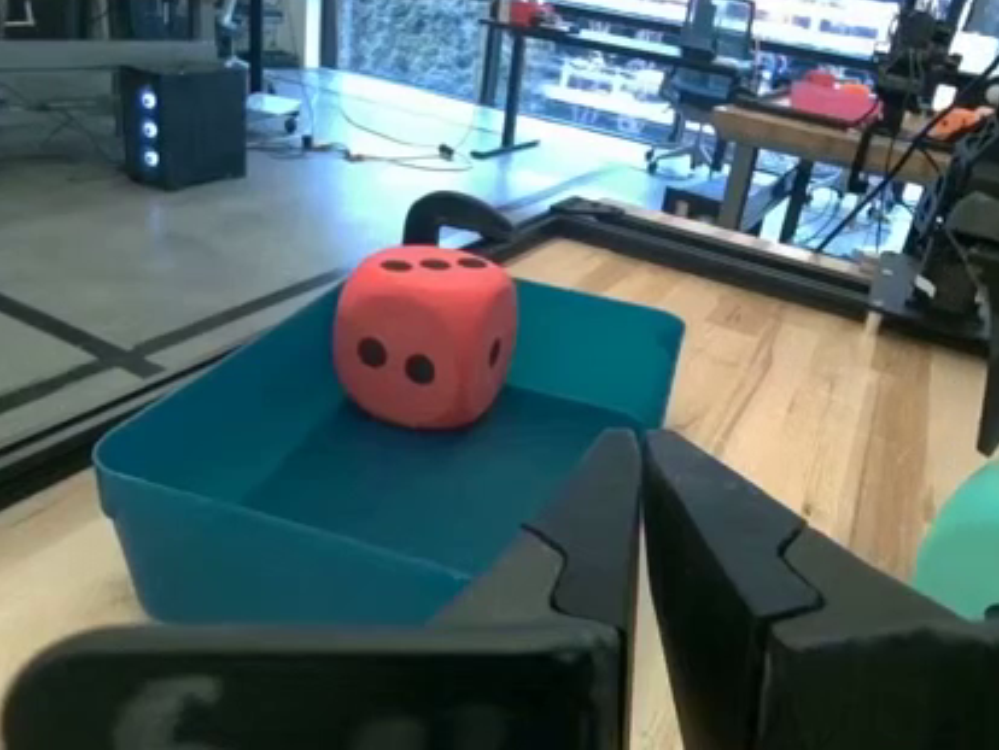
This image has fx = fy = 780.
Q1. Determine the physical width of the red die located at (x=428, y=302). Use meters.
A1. About 0.100 meters.

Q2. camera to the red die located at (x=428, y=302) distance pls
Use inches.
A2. 15.4 inches from the camera.

